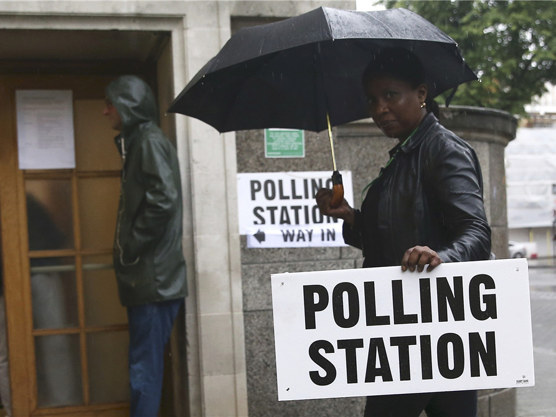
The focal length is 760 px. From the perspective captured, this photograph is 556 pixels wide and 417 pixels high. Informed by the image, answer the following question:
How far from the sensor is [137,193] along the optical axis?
4.68m

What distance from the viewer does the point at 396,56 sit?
117 inches

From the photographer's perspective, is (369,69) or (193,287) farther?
(193,287)

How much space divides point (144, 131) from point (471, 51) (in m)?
18.0

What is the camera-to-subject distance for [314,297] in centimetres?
259

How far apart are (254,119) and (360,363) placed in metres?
1.52

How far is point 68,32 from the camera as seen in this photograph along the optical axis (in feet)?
16.7

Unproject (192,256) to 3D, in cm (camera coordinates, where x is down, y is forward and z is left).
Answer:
(32, 509, 57)

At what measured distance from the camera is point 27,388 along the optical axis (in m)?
5.54

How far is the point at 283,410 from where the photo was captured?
5.10m

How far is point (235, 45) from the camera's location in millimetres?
3063

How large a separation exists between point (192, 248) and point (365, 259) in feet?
7.17

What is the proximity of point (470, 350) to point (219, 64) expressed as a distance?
4.75 feet

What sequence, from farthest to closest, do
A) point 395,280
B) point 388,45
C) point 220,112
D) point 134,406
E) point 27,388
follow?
point 27,388 > point 134,406 > point 220,112 > point 388,45 > point 395,280

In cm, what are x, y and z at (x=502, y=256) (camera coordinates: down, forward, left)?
(36, 572, -169)

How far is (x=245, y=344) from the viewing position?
16.8 feet

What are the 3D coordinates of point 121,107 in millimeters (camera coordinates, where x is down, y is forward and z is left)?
(-638, 4798, 986)

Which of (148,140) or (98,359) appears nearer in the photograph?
(148,140)

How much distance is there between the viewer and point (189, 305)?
16.7 feet

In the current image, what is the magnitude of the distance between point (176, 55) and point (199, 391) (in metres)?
2.26

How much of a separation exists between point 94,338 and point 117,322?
0.67 feet

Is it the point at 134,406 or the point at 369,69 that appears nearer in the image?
the point at 369,69

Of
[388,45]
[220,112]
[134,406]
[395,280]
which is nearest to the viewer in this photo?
[395,280]
